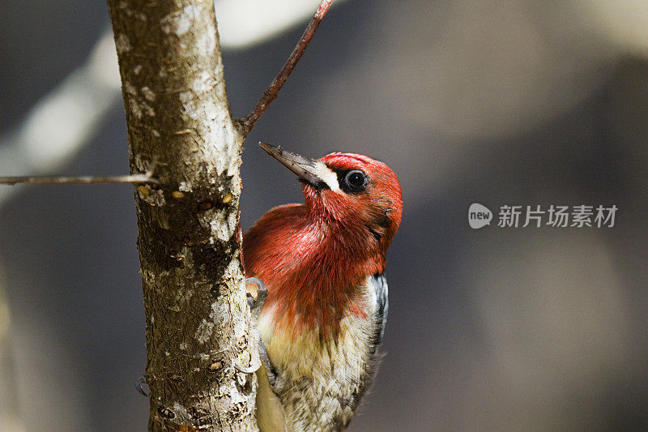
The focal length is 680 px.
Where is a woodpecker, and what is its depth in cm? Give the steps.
Position in the image: (321, 288)
Endpoints: (301, 429), (340, 155)
Apparent size = sqrt((340 - 301)^2 + (429 - 155)^2) = 277 px
Physical size ≈ 9.6 cm
Depth = focal length * physical size / apparent size = 680 * 9.6 / 277 = 23.6 cm
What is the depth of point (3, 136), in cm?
28.8
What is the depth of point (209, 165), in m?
0.172
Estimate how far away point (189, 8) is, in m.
0.161
